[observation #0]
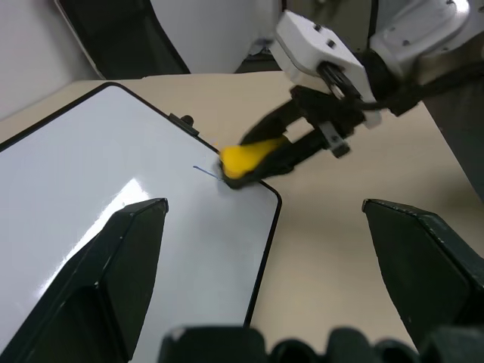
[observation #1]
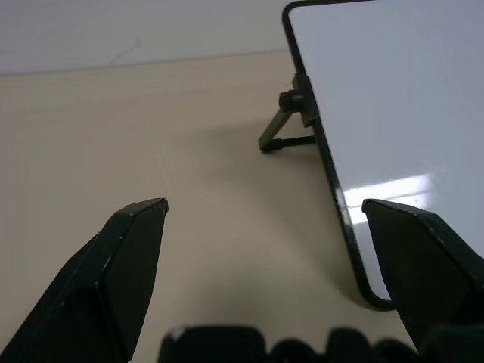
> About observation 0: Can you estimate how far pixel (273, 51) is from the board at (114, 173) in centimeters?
roughly 14.1 centimetres
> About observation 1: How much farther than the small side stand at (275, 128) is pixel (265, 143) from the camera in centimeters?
Pixel (265, 143) is farther by 4.5 centimetres.
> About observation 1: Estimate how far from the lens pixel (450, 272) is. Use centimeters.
Around 6.4 centimetres.
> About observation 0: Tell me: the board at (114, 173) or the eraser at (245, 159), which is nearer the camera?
The board sits closer.
